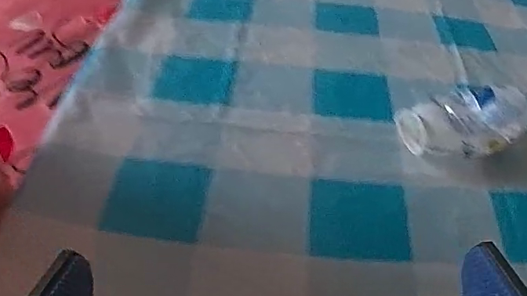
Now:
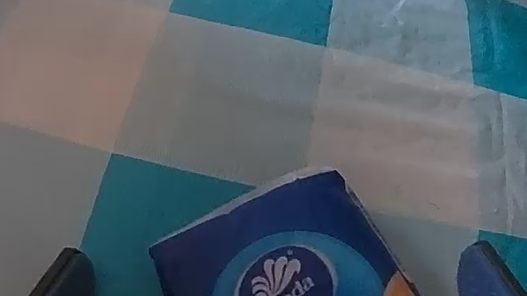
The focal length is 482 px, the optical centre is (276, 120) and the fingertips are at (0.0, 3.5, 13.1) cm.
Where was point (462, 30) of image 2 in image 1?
[494, 225]
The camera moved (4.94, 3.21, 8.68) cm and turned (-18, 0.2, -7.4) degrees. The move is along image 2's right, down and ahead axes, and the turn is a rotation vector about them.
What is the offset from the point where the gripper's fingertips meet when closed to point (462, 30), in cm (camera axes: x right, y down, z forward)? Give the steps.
Match in image 1: (494, 225)
Lens distortion: too large to triangulate
Depth ~ 18.1 cm
Right of the camera ~ 7.5 cm
Down from the camera ~ -3.6 cm
Offset = (right, down, depth) - fingertips = (7.5, -3.6, 18.1) - (0.0, 3.5, 13.1) = (7.5, -7.1, 5.0) cm
Would the fingertips close on that exact spot? no
